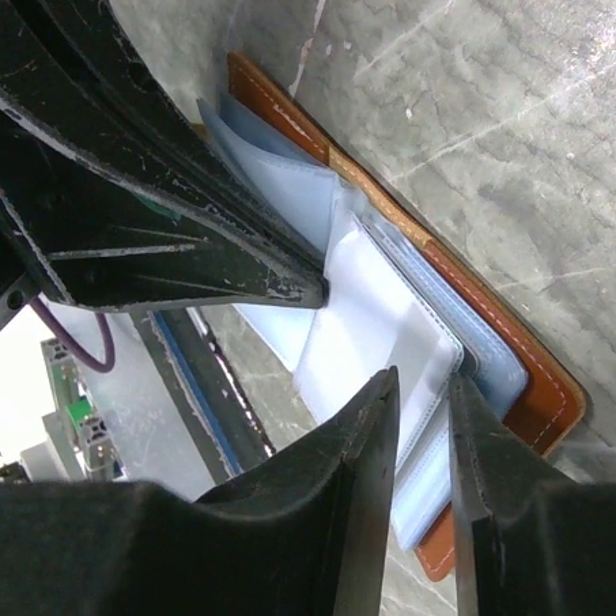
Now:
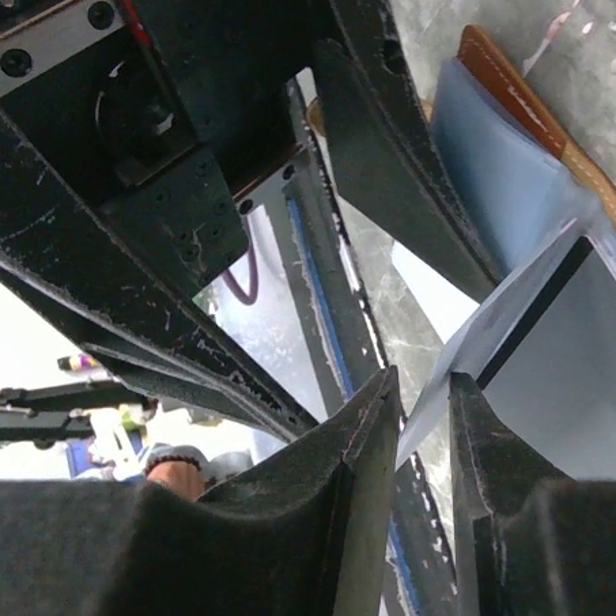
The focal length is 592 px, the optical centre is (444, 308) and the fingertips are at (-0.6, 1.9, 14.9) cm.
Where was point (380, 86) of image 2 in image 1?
[136, 104]
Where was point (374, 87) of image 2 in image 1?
[131, 105]
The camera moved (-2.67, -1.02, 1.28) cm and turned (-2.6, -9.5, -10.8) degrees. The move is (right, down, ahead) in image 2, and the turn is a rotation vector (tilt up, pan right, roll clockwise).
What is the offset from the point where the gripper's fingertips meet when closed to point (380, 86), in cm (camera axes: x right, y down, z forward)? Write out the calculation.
In image 1: (136, 104)
Lens distortion: small
Corrected for the turn = (136, 104) rotated by (2.6, 9.5, 10.8) degrees = (290, 44)
Disparity in x = 290 - 380 = -90 px
Pixels from centre = 290 - 444 = -154 px
Depth = (focal length · move right - pixels from centre · move ahead) / disparity = (592 · (-2.67) - (-154) · 1.28) / (-90) = (-1580.64 - (-197.12)) / (-90) = -1383.52 / (-90) = 15.4 cm
Right of the camera = (x - centre x) · depth / focal length = (380 - 444) · 15.4 / 592 = -1.7 cm
Down from the camera = (y - centre y) · depth / focal length = (86 - 308) · 15.4 / 592 = -5.8 cm
From the fingertips = (right, down, depth) - fingertips = (-1.7, -5.8, 15.4) - (-0.6, 1.9, 14.9) = (-1.1, -7.7, 0.5) cm
If I closed now, would that point be between the fingertips? no
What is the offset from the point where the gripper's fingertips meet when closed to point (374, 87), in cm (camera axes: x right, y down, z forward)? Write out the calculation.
In image 1: (131, 105)
Lens distortion: small
Corrected for the turn = (131, 105) rotated by (2.6, 9.5, 10.8) degrees = (285, 45)
Disparity in x = 285 - 374 = -89 px
Pixels from centre = 285 - 444 = -159 px
Depth = (focal length · move right - pixels from centre · move ahead) / disparity = (592 · (-2.67) - (-159) · 1.28) / (-89) = (-1580.64 - (-203.52)) / (-89) = -1377.12 / (-89) = 15.5 cm
Right of the camera = (x - centre x) · depth / focal length = (374 - 444) · 15.5 / 592 = -1.8 cm
Down from the camera = (y - centre y) · depth / focal length = (87 - 308) · 15.5 / 592 = -5.8 cm
From the fingertips = (right, down, depth) - fingertips = (-1.8, -5.8, 15.5) - (-0.6, 1.9, 14.9) = (-1.2, -7.7, 0.6) cm
If I closed now, would that point be between the fingertips? no
